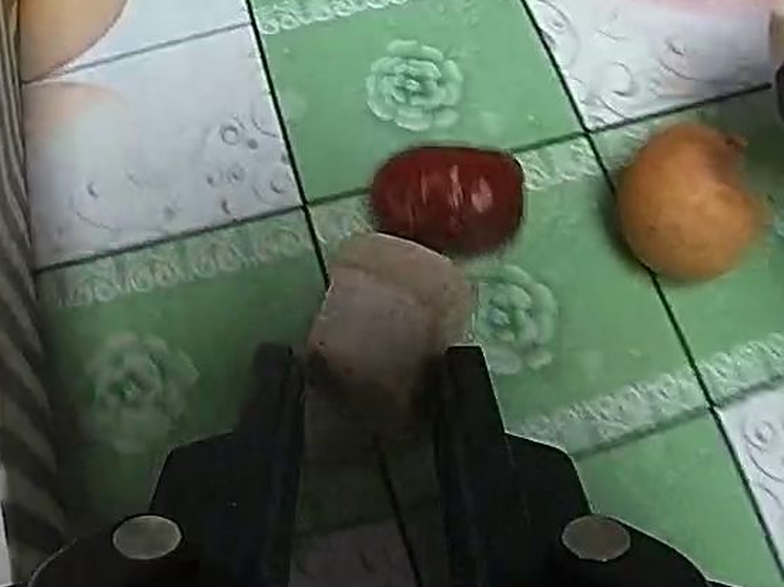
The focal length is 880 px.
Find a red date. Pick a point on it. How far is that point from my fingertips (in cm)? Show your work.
Where the fingertips would meet: pixel (361, 396), depth ≈ 13.1 cm
Red date: pixel (441, 197), depth ≈ 15.3 cm
Ahead = object depth - fingertip depth = 15.3 - 13.1 = 2.2 cm
Right of the fingertips ≈ 1.4 cm
Down from the fingertips ≈ -3.0 cm
Total distance = √(ahead² + right² + down²) = √(2.2² + 1.4² + (-3.0)²) = 4.0 cm
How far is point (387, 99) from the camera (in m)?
0.18
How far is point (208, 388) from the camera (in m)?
0.15
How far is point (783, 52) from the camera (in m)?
0.13
